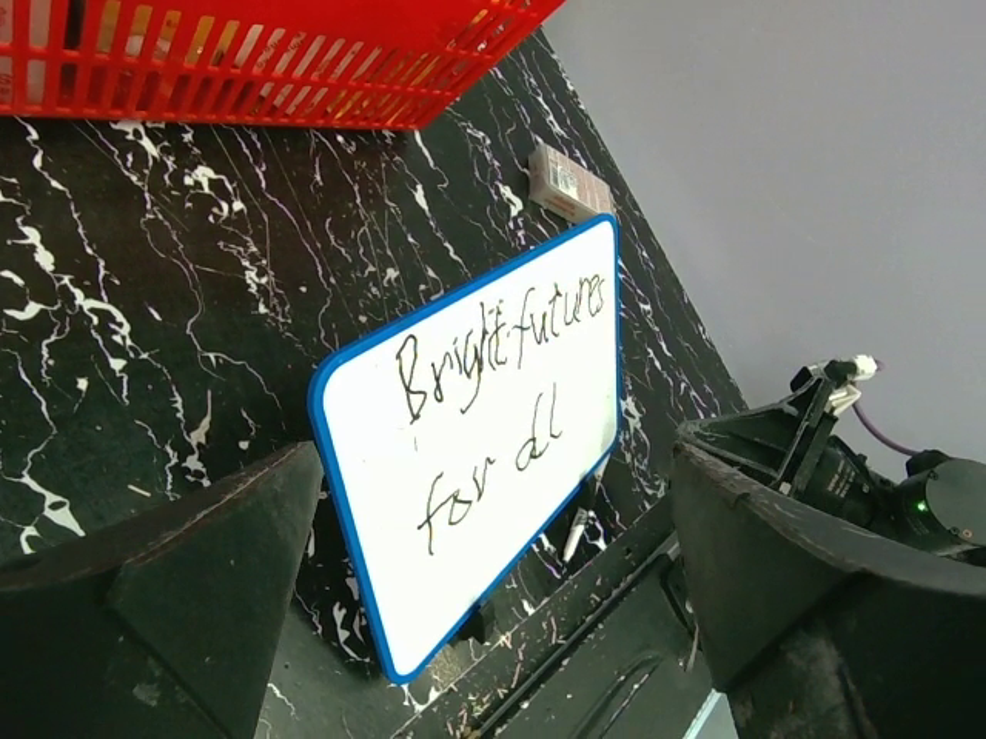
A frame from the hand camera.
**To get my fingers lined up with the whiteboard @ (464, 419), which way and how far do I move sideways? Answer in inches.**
0.7 in left

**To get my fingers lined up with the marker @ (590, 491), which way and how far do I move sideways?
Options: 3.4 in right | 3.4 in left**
3.4 in right

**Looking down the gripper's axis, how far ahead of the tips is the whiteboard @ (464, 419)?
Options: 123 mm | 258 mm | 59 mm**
123 mm

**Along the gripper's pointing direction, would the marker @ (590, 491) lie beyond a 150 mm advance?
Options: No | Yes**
Yes

